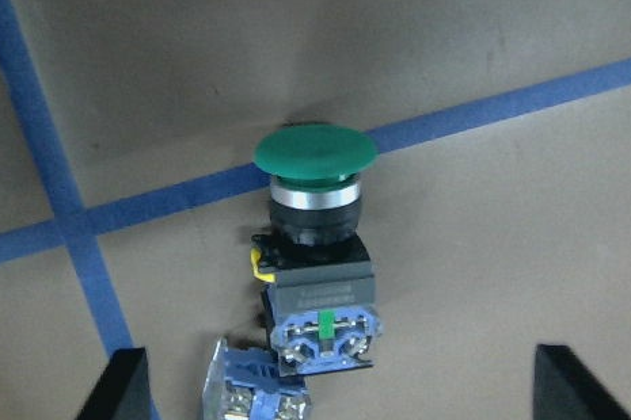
To line the hand up with the green-capped button near (x=322, y=155), how far left or right, and how far up or down? Give it in centimeters. Tell me briefly. Just 0.5 centimeters left and 4.7 centimeters up.
How far ahead of your fingertips is the green-capped button near (x=322, y=155), counting only the way the gripper faces? Give it in centimeters. Tell me briefly. Still 3.1 centimeters.
